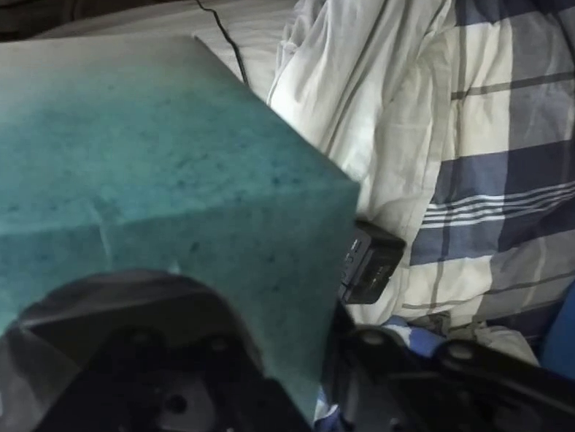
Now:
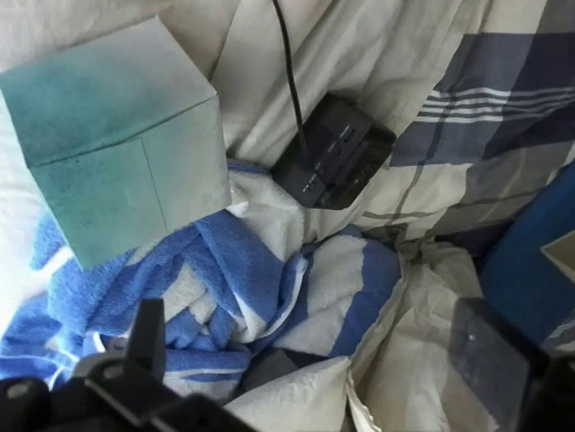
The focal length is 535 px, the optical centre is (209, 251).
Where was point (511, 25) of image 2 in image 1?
[483, 147]
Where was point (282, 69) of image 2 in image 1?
hidden
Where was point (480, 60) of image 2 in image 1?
[466, 176]
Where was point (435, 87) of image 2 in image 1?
[430, 201]
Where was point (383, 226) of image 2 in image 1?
[426, 315]
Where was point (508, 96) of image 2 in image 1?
[503, 199]
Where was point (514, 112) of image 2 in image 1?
[515, 210]
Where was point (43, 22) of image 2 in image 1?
hidden
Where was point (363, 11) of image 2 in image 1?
[347, 161]
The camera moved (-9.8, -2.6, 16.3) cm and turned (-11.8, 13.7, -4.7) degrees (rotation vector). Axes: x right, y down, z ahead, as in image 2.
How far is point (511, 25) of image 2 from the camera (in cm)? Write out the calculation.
In image 1: (483, 147)
Lens distortion: small
With the camera's turn undone = (483, 147) rotated by (11.8, -13.7, 4.7) degrees = (358, 59)
Shift in x = 358 − 511 = -153 px
Pixels from centre = 358 − 209 = 149 px
Depth = (focal length × move right − pixels from centre × move ahead) ÷ shift = (535 × (-9.8) − 149 × 16.3) ÷ (-153) = (-5243 − 2428.7) ÷ (-153) = -7671.7 ÷ (-153) = 50.1 cm
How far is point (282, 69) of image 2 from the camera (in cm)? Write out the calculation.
In image 1: hidden, so can't triangulate
Depth by eye ≈ 44.0 cm
